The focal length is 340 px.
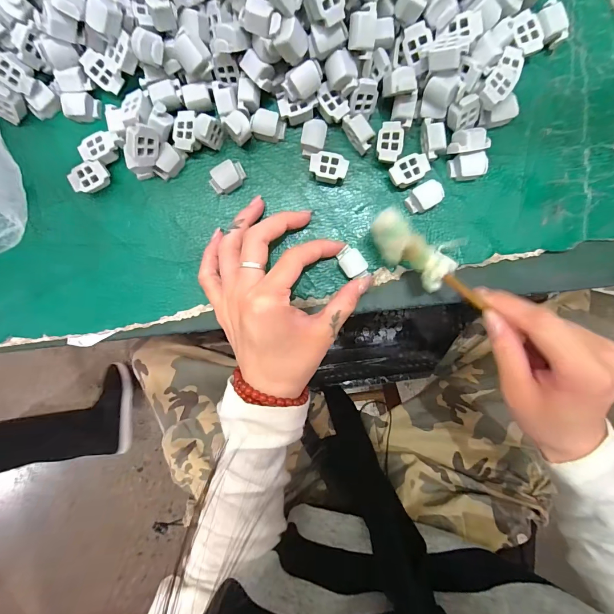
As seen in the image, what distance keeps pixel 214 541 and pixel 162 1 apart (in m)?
0.39

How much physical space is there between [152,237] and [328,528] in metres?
0.33

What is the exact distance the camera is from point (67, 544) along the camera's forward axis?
1.24m

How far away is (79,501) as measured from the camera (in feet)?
3.96

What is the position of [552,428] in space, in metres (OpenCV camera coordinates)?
(0.156, 0.077, 0.215)

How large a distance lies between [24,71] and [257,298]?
0.759 ft

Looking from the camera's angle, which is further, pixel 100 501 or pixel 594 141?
pixel 100 501

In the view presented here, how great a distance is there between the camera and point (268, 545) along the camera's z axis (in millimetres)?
284

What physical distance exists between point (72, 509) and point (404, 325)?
1340 millimetres

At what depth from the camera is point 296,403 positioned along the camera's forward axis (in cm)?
23.3

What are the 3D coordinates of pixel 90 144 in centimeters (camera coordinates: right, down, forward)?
(-16.0, -12.0, 24.9)

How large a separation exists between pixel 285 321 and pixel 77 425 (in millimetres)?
1104

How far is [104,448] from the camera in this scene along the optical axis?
1.00 m

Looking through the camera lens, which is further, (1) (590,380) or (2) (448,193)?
(2) (448,193)

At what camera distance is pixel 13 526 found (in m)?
1.24

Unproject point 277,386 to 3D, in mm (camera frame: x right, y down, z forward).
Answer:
(-20, 54, 229)

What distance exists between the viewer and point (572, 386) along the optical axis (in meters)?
0.20

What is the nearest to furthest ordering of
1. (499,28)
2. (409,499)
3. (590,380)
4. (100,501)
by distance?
(590,380) → (499,28) → (409,499) → (100,501)

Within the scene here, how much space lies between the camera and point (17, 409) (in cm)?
115.3

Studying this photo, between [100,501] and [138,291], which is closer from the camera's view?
[138,291]

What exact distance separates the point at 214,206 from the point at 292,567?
1.065 feet

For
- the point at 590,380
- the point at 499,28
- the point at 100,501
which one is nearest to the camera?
the point at 590,380

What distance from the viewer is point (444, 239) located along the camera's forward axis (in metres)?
0.25
